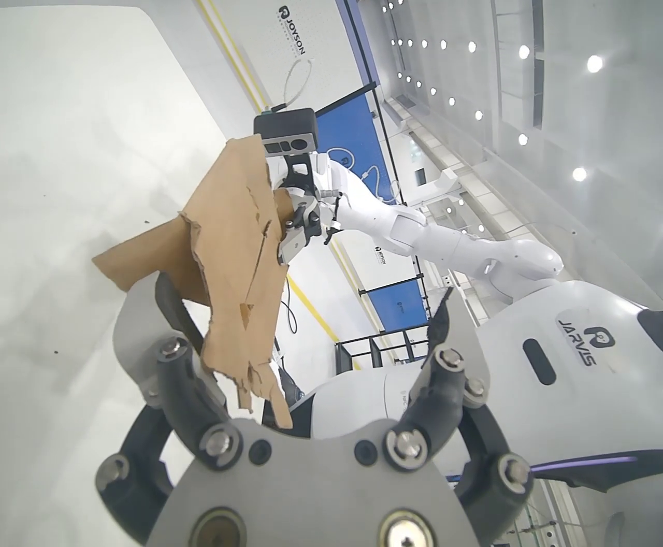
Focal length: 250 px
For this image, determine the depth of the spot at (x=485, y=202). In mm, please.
5030 millimetres, roughly.

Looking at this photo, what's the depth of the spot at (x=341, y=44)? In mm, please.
Looks like 2226 millimetres.

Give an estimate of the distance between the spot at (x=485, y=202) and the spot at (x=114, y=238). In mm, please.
It's about 6238 millimetres.

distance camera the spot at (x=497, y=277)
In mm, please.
Its depth is about 518 millimetres.

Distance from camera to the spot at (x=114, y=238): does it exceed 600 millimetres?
no

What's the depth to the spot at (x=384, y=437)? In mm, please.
60 millimetres.

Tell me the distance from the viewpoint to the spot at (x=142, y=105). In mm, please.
Somewhere near 363 millimetres.

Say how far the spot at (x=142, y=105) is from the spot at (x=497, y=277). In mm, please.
roughly 725 millimetres

